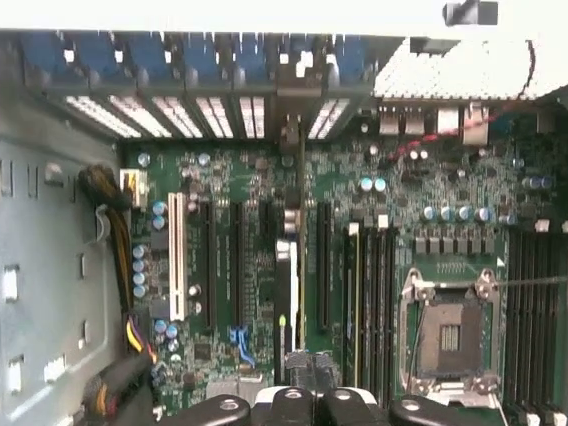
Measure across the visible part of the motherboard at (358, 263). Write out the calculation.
Physical size ≈ 28.1 cm
Endpoints: (134, 268), (522, 261)
Size in pixels = √((522 - 134)² + (268 - 261)²) = 388 px
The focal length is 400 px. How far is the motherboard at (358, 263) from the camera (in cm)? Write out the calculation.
Distance from the camera = focal length × physical size / size in pixels = 400 × 28.1 / 388 = 29.0 cm
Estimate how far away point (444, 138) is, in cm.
27.0
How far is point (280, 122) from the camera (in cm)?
22.3
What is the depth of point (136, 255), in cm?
27.0
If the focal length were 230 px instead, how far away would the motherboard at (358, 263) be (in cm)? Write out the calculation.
Distance from the camera = focal length × physical size / size in pixels = 230 × 28.1 / 388 = 16.7 cm
